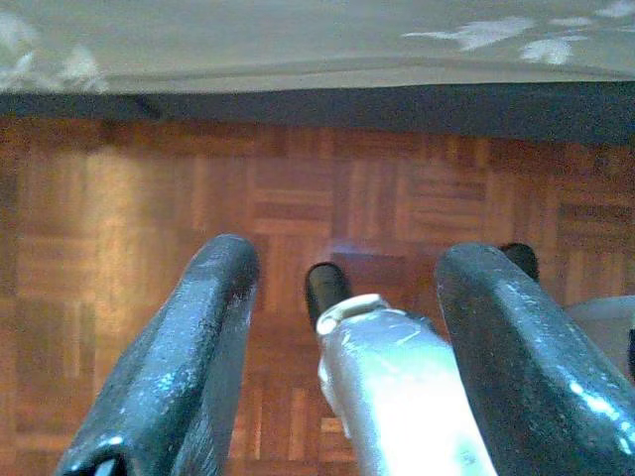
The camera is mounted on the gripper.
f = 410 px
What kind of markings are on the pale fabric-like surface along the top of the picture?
Whitish, leaf-like patches
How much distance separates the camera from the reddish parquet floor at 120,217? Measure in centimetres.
63.7 cm
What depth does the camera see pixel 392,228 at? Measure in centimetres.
65.5 cm
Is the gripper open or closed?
The gripper is open, with a clear gap between its two dark fingers.
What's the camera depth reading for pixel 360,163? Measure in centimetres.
65.2 cm
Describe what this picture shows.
Two dark, shiny gripper fingers and a silvery part between them are seen above a reddish-brown parquet floor, with a pale, patterned surface edged in dark along the top.
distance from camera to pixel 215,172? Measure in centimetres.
64.3 cm
